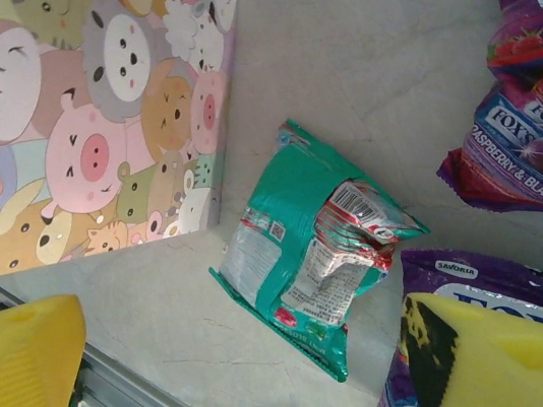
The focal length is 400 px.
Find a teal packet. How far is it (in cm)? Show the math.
Location: (312, 224)
Edges: (271, 326), (359, 170)
Apparent size = √((359 - 271)² + (326 - 170)²) = 179 px
Real size ≈ 12.7 cm
Depth = focal length × real size / apparent size = 400 × 12.7 / 179 = 28.4 cm
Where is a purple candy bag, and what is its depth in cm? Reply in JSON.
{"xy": [469, 285], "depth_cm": 24.2}
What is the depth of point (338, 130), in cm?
30.8
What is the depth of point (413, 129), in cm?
27.9
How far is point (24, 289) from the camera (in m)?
0.538
